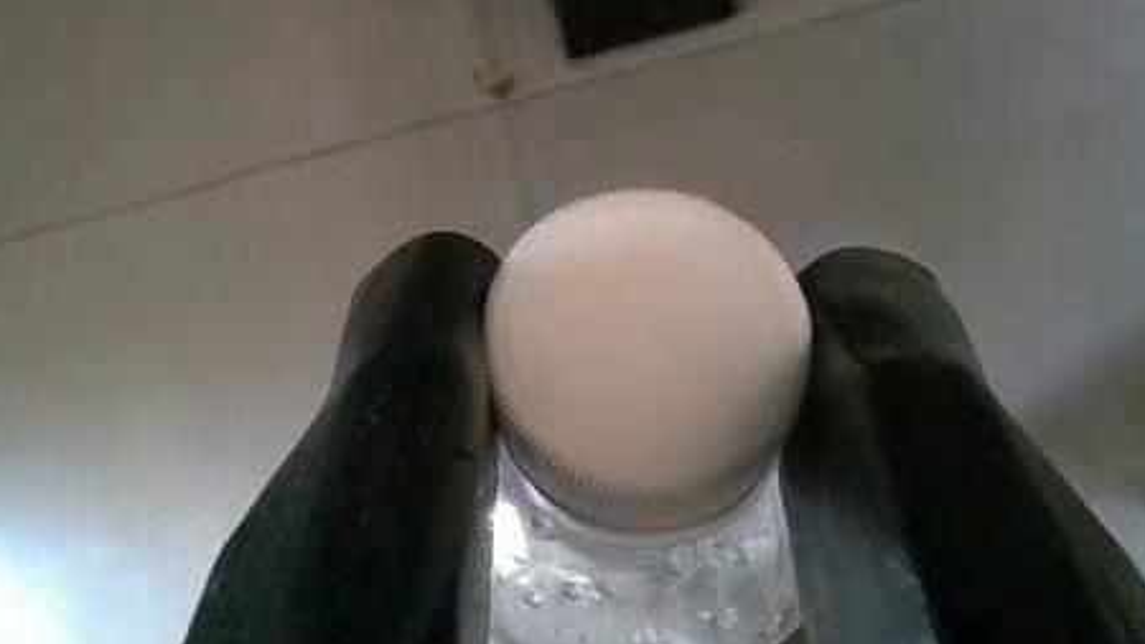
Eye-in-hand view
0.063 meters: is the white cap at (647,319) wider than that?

No.

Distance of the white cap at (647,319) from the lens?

8.7 centimeters.

